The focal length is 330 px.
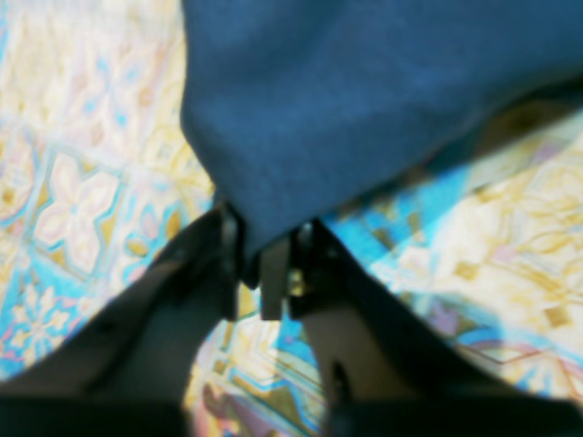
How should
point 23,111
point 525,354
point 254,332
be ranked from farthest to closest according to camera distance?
point 23,111 → point 254,332 → point 525,354

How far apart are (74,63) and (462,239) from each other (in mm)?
278

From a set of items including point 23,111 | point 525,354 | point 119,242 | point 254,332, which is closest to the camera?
point 525,354

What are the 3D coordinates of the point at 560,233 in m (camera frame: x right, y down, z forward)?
(0.104, 0.006, 0.135)

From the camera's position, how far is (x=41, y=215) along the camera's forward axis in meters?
0.227

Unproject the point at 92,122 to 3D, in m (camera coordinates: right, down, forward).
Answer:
(-0.140, -0.068, 0.221)

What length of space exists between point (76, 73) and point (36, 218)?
11.2cm

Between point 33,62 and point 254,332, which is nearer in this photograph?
point 254,332

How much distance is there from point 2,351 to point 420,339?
30.3 centimetres

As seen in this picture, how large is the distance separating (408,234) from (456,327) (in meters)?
0.042

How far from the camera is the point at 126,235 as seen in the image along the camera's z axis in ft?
0.659

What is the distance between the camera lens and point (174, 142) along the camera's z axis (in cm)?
19.7

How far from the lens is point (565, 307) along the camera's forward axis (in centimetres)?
13.1

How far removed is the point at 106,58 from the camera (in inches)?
8.77

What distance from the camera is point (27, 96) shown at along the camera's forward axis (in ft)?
0.811

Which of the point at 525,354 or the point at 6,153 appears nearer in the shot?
the point at 525,354

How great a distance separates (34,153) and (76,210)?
68 mm

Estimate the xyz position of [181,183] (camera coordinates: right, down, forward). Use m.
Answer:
(-0.065, -0.021, 0.192)

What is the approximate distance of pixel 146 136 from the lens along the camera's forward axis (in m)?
0.204

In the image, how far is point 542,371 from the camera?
13.0 cm

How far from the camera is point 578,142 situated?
0.448 ft

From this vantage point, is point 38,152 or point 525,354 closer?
point 525,354

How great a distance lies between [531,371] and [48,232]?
28.5cm
